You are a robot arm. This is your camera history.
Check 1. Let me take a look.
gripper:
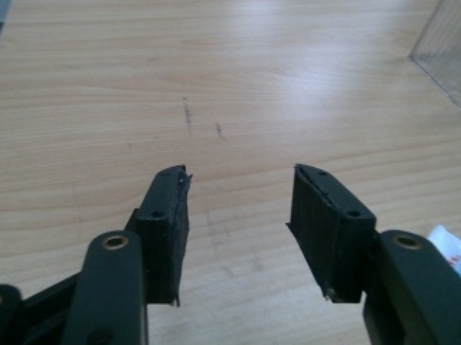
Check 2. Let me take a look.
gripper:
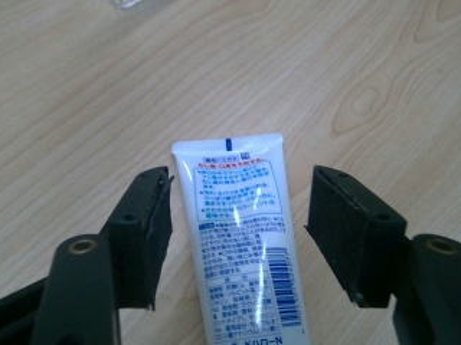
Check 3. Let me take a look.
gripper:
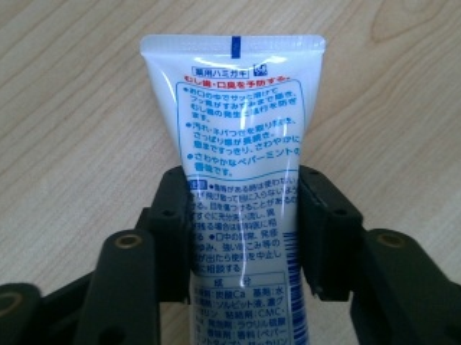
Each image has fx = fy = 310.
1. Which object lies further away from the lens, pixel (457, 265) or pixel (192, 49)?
pixel (457, 265)
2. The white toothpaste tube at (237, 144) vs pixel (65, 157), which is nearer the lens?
white toothpaste tube at (237, 144)
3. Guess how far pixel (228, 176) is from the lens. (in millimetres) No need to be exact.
87
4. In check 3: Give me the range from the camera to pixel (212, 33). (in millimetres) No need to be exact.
125
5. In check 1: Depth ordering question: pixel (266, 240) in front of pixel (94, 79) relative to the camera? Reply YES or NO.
YES
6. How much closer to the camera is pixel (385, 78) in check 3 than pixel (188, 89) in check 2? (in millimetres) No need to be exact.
62
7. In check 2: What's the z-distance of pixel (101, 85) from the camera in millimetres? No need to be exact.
189
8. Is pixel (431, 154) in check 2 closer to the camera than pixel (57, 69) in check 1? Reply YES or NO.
YES
